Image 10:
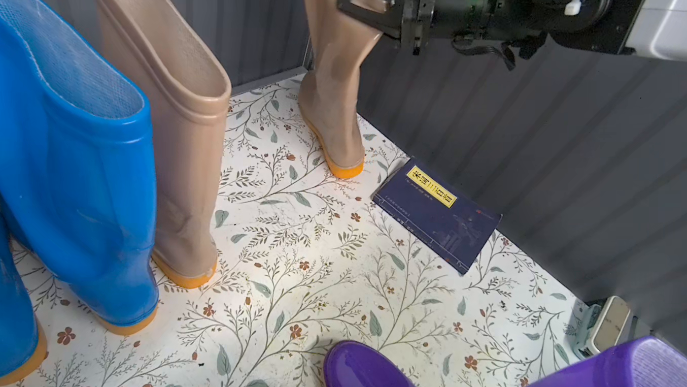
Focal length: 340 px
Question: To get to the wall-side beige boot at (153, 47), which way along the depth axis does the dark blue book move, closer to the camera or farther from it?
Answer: closer

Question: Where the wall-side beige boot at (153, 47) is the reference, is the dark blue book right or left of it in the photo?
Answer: right

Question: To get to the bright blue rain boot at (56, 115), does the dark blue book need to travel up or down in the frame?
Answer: up

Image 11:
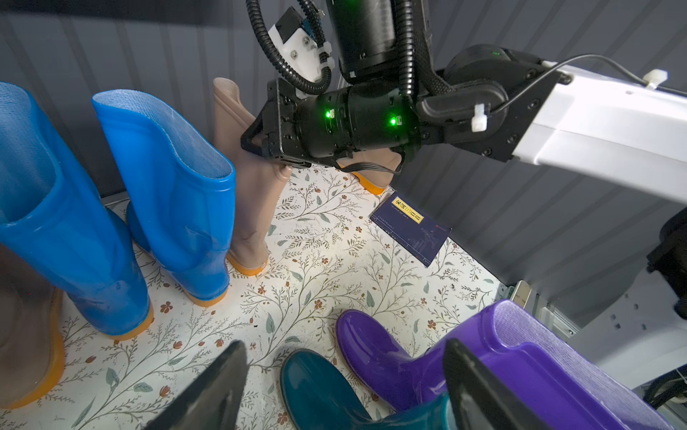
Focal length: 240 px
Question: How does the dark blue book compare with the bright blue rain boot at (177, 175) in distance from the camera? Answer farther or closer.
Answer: farther

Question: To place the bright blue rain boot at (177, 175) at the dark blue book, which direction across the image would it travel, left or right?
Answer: right

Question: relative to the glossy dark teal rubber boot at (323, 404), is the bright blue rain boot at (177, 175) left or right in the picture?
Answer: left

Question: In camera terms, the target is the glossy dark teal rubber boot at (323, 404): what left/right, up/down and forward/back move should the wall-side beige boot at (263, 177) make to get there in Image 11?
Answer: 7 cm right; 27 cm down; 2 cm forward

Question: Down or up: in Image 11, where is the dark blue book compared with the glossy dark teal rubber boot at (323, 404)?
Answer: up

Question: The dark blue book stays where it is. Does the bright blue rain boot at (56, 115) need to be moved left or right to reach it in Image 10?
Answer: right

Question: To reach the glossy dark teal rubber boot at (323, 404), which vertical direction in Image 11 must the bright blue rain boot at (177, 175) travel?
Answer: down

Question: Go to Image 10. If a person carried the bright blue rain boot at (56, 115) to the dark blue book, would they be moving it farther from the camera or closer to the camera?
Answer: farther

